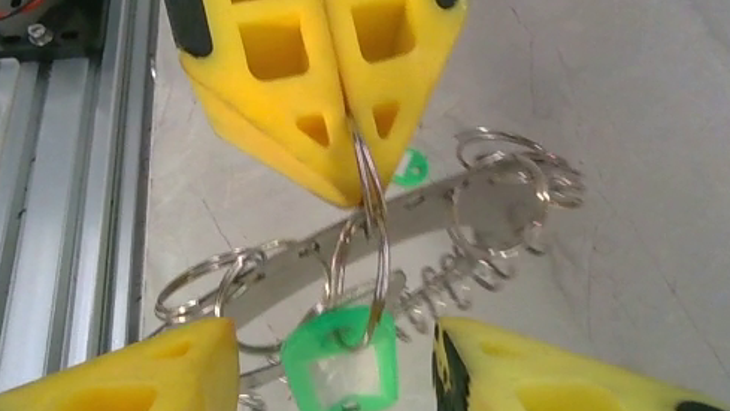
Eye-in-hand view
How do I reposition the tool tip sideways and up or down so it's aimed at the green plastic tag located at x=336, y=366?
Right: 0.0 cm and down: 1.4 cm.
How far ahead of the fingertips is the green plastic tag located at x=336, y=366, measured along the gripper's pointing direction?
0.9 cm.
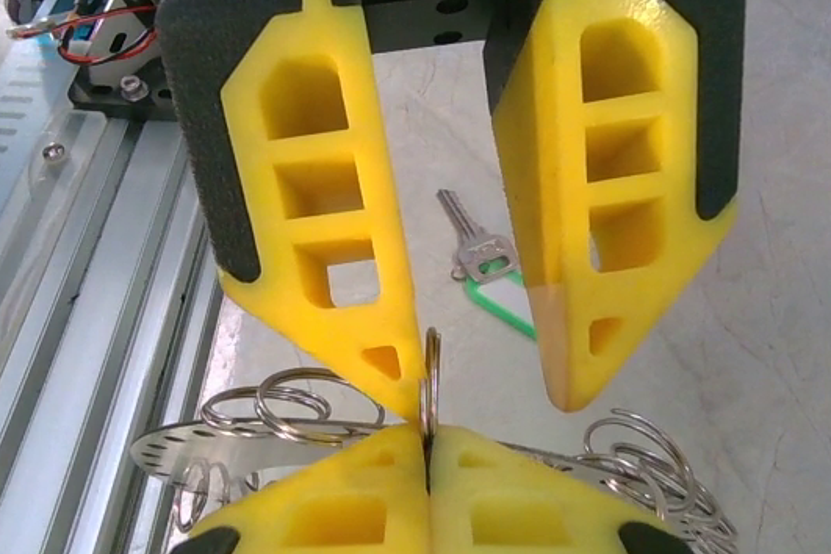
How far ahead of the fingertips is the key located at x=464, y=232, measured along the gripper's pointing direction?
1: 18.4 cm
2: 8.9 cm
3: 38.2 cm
1
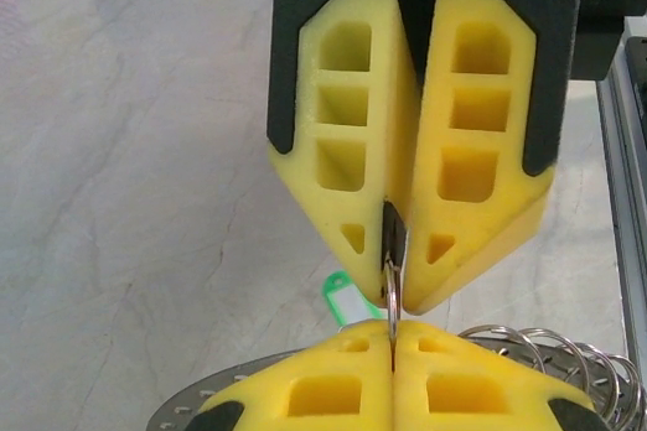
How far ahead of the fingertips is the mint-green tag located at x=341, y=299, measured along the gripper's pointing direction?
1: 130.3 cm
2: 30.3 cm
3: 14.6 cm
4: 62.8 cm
3
